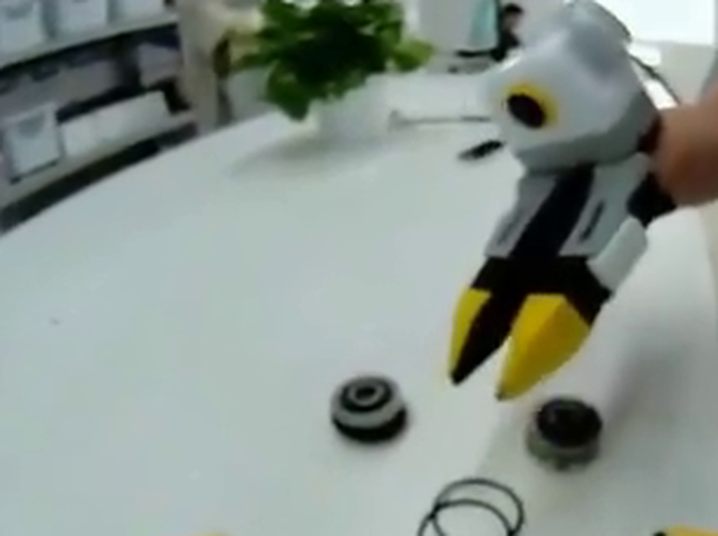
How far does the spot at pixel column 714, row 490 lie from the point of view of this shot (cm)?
Looks like 18.5 cm.
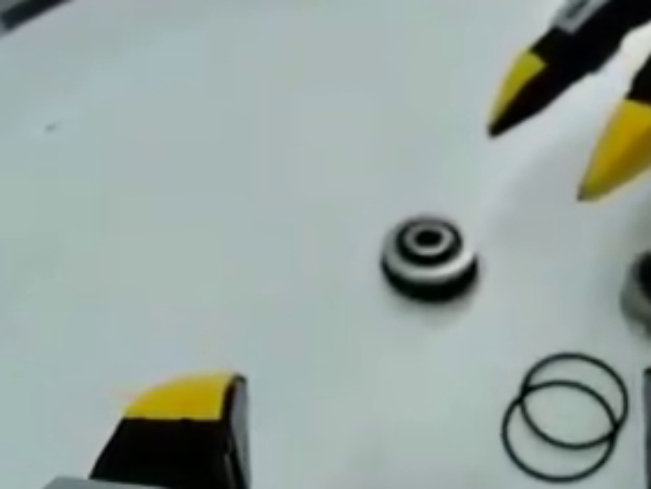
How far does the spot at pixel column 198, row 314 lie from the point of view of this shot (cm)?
Looks like 23.3 cm.
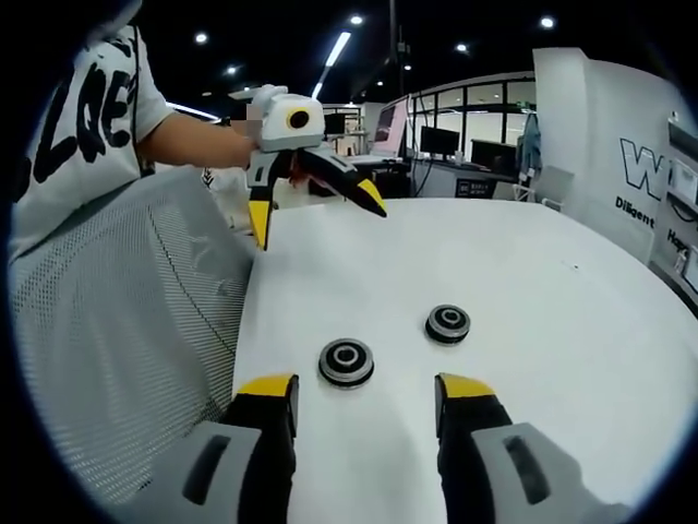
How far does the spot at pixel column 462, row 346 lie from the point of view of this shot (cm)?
Looks like 19.5 cm.
